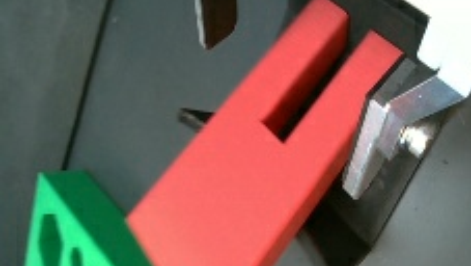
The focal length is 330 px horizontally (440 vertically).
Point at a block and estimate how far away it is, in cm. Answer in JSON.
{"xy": [227, 208], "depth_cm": 15.9}
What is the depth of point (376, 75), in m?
0.175
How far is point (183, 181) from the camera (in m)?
0.168
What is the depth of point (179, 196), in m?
0.165
